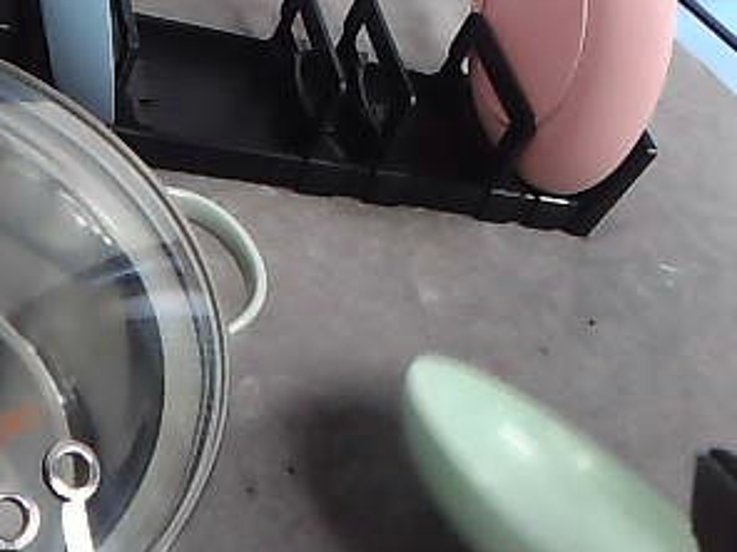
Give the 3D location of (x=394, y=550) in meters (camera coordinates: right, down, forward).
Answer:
(0.011, 0.123, 0.516)

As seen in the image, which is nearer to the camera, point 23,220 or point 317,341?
point 23,220

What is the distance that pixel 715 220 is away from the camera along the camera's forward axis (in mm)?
840

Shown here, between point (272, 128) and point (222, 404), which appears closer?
point (222, 404)

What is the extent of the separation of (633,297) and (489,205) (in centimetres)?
11.2

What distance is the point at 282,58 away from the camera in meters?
0.690

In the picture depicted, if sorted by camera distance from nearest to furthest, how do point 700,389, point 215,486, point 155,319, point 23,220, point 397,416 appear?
point 155,319 → point 23,220 → point 215,486 → point 397,416 → point 700,389

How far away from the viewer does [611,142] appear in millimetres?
644

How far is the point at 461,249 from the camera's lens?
0.688m

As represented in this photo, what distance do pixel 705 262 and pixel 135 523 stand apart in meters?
0.564

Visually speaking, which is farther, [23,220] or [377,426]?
[377,426]

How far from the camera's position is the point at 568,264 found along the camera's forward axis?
723 mm

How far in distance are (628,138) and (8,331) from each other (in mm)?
362

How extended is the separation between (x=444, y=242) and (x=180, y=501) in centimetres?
37.8

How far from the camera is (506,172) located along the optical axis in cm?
70.2

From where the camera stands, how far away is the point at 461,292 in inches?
26.00

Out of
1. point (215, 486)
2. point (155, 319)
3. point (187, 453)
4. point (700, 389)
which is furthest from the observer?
point (700, 389)

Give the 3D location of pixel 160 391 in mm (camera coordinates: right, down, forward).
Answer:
(-67, 37, 362)

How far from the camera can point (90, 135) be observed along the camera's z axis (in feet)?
1.331

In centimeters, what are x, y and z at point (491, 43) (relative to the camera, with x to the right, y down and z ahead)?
(7.7, -14.6, 70.9)

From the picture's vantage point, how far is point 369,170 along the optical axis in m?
0.658

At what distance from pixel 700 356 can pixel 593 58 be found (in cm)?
21.3

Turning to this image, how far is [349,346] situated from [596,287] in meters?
0.203
